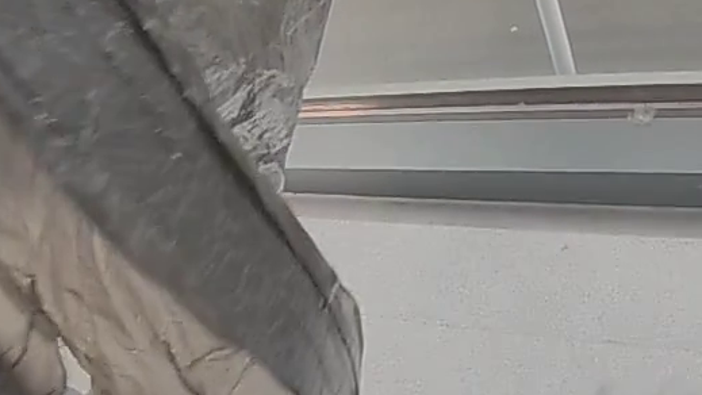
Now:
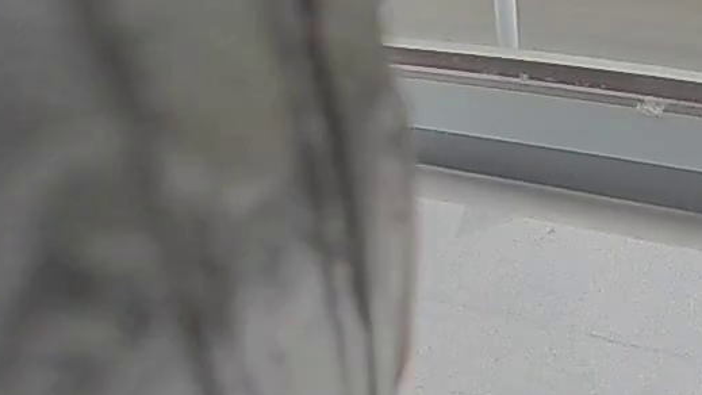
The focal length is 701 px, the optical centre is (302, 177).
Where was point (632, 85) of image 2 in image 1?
[621, 95]
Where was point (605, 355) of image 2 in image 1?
[622, 357]
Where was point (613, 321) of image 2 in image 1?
[627, 324]
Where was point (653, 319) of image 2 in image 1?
[664, 318]
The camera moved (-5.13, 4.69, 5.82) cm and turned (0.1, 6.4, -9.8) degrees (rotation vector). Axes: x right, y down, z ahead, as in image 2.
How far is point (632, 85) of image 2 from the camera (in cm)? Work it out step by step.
Match in image 1: (621, 95)
Lens distortion: too large to triangulate
Depth ≈ 52.9 cm
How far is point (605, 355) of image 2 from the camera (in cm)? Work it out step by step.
Match in image 1: (622, 357)
Lens distortion: too large to triangulate
Depth ≈ 44.9 cm
